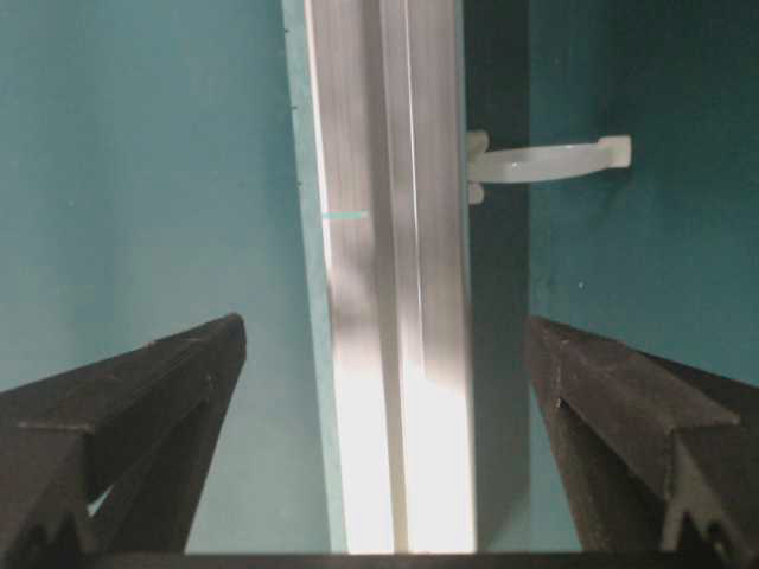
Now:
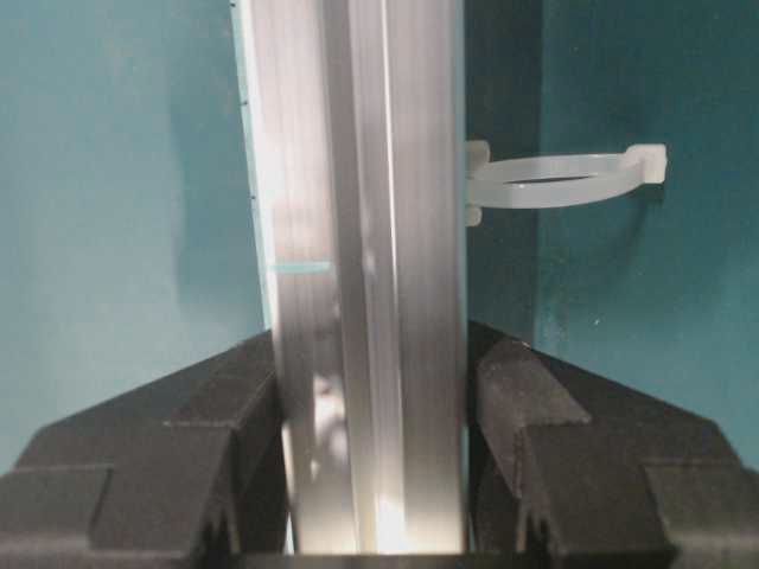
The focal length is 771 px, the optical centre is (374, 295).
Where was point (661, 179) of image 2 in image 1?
[627, 163]
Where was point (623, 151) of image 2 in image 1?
[595, 141]
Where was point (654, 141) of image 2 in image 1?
[620, 133]
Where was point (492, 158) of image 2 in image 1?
[491, 147]
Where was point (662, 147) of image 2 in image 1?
[627, 137]
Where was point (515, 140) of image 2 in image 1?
[510, 136]
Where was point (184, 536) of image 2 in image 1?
on the gripper
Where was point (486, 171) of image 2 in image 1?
[486, 156]
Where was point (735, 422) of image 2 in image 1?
hidden
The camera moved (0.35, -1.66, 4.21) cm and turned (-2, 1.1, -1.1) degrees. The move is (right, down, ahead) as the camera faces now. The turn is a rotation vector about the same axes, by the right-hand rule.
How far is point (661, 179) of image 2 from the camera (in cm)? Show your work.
Match in image 1: (627, 163)
Lens distortion: small
Corrected for the turn = (627, 163) rotated by (2, -1.1, 1.1) degrees = (615, 141)
Disparity in x = 615 - 661 = -46 px
Pixels from centre = 615 - 374 = 241 px
Depth = (focal length * move right - pixels from centre * move ahead) / disparity = (771 * 0.35 - 241 * 4.21) / (-46) = (269.85 - 1014.61) / (-46) = -744.76 / (-46) = 16.2 cm
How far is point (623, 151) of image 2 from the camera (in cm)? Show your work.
Match in image 1: (595, 141)
Lens distortion: small
Corrected for the turn = (595, 141) rotated by (2, -1.1, 1.1) degrees = (584, 118)
Disparity in x = 584 - 623 = -39 px
Pixels from centre = 584 - 374 = 210 px
Depth = (focal length * move right - pixels from centre * move ahead) / disparity = (771 * 0.35 - 210 * 4.21) / (-39) = (269.85 - 884.1) / (-39) = -614.25 / (-39) = 15.8 cm
